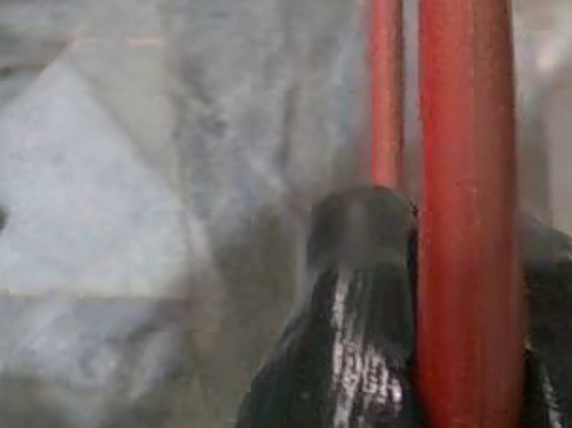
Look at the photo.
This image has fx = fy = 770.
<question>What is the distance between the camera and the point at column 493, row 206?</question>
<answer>About 6.1 cm.</answer>
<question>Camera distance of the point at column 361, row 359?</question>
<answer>Maybe 6.2 cm.</answer>
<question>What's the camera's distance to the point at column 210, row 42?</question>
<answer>Close to 67.0 cm.</answer>
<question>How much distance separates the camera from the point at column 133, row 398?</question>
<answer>About 69.3 cm from the camera.</answer>
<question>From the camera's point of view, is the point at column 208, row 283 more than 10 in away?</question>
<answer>Yes.</answer>
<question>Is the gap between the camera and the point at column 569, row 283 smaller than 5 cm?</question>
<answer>No.</answer>
